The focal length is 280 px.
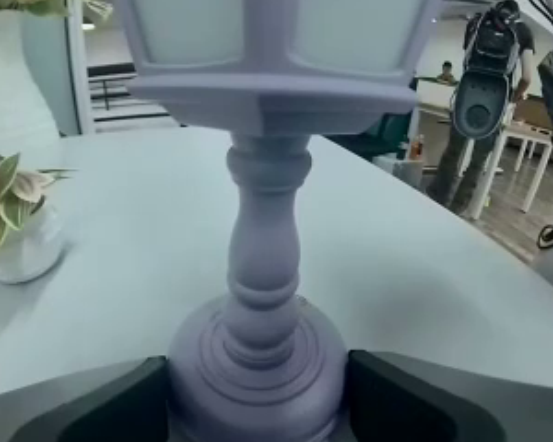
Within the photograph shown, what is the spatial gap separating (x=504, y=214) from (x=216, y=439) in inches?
118.89

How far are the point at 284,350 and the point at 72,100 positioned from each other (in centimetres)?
224.4

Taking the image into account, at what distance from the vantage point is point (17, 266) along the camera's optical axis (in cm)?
12.2

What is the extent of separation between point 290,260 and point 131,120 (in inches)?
99.21

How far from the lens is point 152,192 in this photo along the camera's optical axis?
264mm

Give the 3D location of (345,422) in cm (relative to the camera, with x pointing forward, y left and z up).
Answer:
(9.2, -2.7, -7.8)

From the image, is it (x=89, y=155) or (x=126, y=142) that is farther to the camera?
(x=126, y=142)

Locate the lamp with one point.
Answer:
(264,19)

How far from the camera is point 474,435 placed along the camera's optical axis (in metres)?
0.04

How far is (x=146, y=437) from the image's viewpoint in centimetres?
6.5

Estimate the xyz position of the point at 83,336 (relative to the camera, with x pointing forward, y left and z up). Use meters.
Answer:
(0.114, 0.095, -0.058)

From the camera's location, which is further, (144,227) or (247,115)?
(144,227)

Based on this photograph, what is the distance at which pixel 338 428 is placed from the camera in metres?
0.09

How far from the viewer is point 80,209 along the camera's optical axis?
225mm

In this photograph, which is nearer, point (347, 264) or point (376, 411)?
point (376, 411)

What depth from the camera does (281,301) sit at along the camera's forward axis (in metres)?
0.07

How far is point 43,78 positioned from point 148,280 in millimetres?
2112

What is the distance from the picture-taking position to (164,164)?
339 mm
